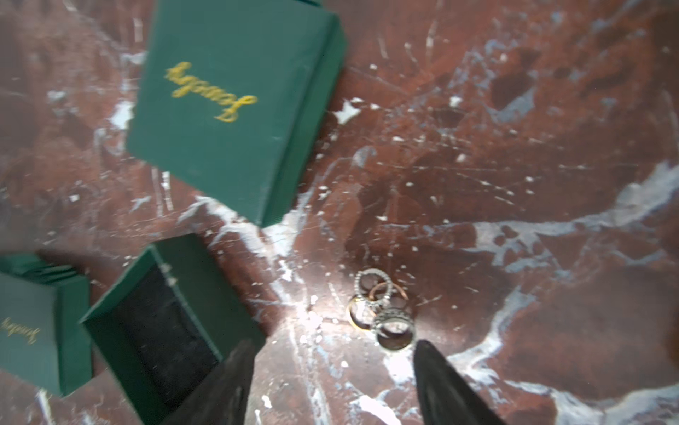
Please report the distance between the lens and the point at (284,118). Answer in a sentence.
Relative to the camera, the point at (284,118) sits at a depth of 9.6cm.
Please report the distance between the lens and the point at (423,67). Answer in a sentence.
Relative to the camera, the point at (423,67) sits at a depth of 11.5cm.
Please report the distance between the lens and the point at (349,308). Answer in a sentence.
Relative to the camera, the point at (349,308) sits at a depth of 13.5cm.
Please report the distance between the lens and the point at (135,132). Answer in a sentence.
Relative to the camera, the point at (135,132) sits at a depth of 11.7cm.
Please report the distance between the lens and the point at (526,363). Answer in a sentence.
Relative to the camera, the point at (526,363) sits at a depth of 11.7cm.
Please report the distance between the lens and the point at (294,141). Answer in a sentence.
Relative to the camera, the point at (294,141) sits at a depth of 10.1cm.
